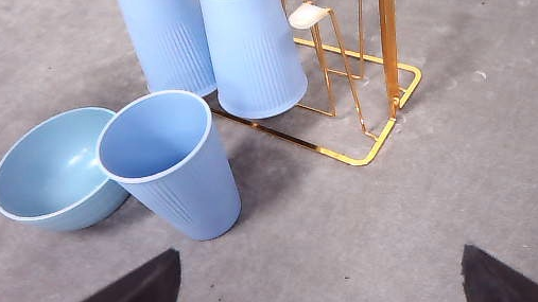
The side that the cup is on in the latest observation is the left.
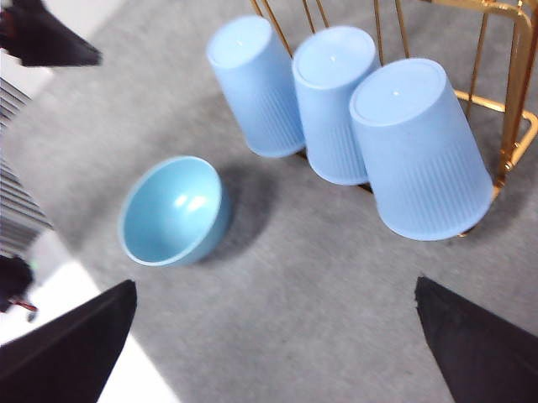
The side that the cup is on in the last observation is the right.
